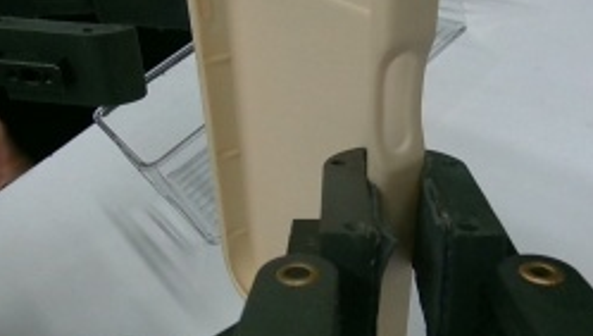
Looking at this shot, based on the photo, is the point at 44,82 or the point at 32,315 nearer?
the point at 44,82

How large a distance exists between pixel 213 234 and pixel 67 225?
139mm

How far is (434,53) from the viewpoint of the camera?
0.372 meters

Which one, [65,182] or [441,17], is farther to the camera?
[65,182]

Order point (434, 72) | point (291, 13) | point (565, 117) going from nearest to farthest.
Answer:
point (291, 13) → point (565, 117) → point (434, 72)

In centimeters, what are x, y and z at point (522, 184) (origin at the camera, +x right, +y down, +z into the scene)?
(12.0, 0.9, 26.5)

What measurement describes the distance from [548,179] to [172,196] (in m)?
0.208

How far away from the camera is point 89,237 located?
381mm

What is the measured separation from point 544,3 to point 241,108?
325 mm

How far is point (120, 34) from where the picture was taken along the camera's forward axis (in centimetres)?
15.1

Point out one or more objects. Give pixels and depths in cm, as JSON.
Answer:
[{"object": "case", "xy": [296, 56], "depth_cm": 9.9}]

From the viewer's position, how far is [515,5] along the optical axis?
0.379 meters

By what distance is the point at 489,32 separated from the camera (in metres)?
0.370

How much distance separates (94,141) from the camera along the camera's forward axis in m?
0.477

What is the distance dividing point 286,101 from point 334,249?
0.154 feet

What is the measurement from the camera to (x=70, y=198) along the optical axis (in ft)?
1.403

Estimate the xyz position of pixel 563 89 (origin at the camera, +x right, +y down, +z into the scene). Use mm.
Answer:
(163, -48, 301)

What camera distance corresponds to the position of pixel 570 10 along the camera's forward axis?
13.81 inches
